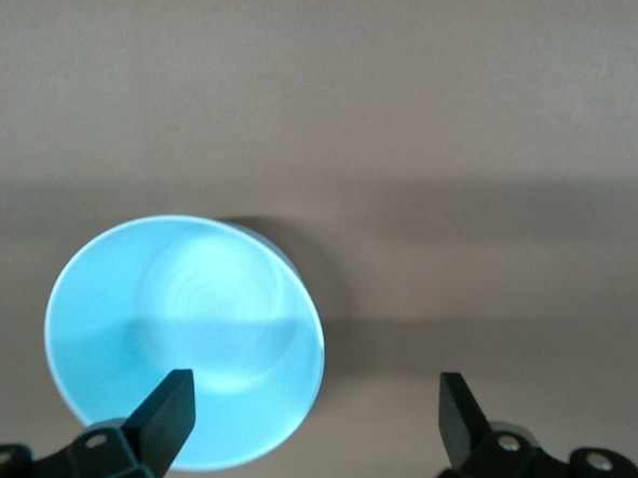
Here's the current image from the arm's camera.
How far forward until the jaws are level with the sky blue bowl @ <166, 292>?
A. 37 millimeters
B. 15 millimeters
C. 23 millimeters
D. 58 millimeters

D

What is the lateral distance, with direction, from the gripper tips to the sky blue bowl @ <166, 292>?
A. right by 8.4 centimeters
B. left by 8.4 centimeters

B

